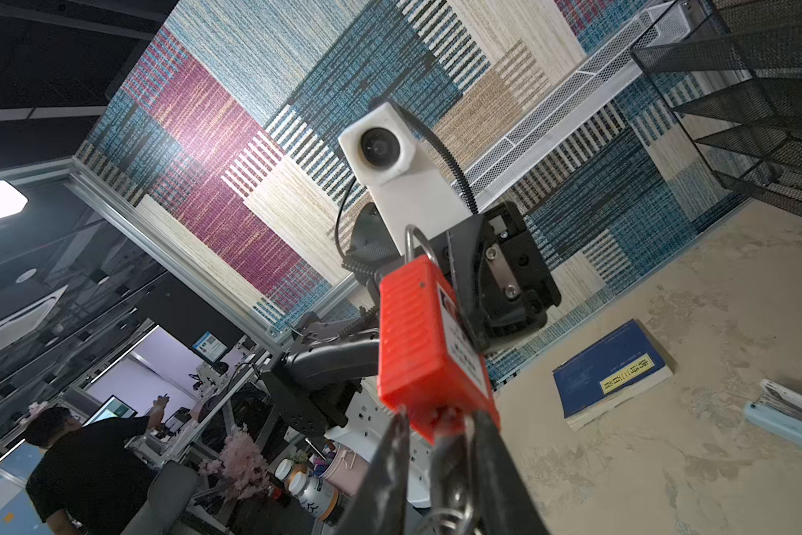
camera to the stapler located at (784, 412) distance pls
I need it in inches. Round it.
16 inches.
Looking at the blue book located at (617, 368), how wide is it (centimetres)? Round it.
11 centimetres.
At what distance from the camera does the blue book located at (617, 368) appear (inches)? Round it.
24 inches.
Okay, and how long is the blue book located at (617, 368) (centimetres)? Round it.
18 centimetres.
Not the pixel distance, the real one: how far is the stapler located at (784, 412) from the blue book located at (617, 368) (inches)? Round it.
9 inches.
